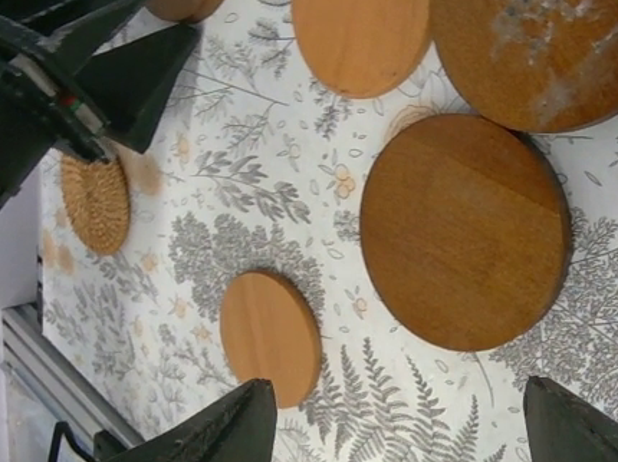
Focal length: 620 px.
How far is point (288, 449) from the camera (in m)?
0.416
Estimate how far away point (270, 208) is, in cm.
37.2
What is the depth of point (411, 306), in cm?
30.9
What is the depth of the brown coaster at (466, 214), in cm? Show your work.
Real size ≈ 10.6 cm
Edges: (465, 116), (465, 350)
Size in pixels = 350 − 116 = 234 px
Distance = focal length × real size ÷ size in pixels = 620 × 10.6 ÷ 234 = 28.1 cm
